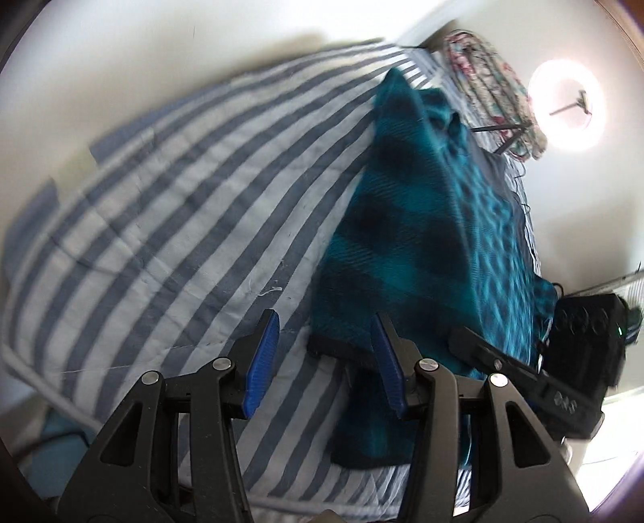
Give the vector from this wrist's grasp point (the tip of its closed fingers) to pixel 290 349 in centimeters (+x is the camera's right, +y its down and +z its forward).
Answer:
(-1.8, 2.0, 0.6)

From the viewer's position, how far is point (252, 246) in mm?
138

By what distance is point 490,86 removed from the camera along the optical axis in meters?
0.761

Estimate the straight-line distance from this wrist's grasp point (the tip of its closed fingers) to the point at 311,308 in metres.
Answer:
0.020

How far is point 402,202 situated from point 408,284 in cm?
6.1

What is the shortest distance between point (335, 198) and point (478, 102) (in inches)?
49.03

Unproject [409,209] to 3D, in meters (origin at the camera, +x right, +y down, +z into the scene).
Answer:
(0.064, -0.034, 0.172)

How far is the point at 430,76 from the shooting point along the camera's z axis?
0.568 meters

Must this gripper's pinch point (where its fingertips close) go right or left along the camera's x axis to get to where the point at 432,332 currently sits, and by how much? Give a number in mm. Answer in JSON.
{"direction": "right", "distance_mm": 75}

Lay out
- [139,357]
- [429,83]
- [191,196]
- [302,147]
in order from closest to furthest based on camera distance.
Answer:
1. [139,357]
2. [191,196]
3. [302,147]
4. [429,83]

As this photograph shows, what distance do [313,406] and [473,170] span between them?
1.551ft

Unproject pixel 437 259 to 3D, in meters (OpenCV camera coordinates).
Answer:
(0.081, 0.002, 0.161)

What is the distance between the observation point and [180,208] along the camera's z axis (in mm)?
117

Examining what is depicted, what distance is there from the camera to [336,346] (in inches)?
5.56

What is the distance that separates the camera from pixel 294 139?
6.78 inches

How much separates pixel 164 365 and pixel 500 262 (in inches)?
17.88

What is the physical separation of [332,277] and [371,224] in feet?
0.161

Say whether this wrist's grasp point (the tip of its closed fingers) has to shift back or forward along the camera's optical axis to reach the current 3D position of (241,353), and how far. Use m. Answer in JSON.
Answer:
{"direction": "back", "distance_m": 0.046}

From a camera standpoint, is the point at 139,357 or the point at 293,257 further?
the point at 293,257

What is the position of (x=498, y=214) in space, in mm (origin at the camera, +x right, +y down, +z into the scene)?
(364, -85, 411)

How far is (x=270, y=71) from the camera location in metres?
0.173

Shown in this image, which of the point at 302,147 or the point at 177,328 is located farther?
the point at 302,147

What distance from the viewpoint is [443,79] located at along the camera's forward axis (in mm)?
699

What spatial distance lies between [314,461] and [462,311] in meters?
0.144

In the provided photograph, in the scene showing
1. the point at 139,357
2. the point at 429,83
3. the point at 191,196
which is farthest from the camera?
the point at 429,83

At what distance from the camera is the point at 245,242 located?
136 millimetres

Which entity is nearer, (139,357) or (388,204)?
(139,357)
